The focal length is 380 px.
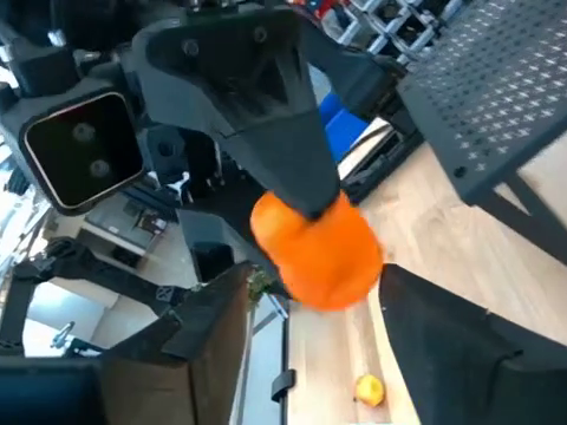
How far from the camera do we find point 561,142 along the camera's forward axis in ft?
1.236

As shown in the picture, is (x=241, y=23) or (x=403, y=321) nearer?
(x=403, y=321)

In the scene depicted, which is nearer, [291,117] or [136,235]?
[291,117]

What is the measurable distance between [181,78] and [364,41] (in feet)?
7.021

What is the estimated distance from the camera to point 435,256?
447 millimetres

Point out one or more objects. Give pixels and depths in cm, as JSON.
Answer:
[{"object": "ball", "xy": [318, 252], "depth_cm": 10.8}]

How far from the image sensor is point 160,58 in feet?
0.394

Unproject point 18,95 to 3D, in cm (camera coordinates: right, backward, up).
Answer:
(-10.4, -14.5, 4.6)

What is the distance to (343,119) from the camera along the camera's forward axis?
2236 mm

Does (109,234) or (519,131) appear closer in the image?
(519,131)

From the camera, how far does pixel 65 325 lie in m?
4.911

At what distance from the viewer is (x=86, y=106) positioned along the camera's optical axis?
150mm

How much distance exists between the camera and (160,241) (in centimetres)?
522.0

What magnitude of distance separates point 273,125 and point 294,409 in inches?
20.06

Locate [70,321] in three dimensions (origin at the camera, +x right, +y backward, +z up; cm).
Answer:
(-282.6, -494.8, -144.8)

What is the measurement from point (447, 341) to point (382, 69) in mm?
511

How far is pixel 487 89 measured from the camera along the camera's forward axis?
29.3 centimetres

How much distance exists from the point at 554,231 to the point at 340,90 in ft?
1.107
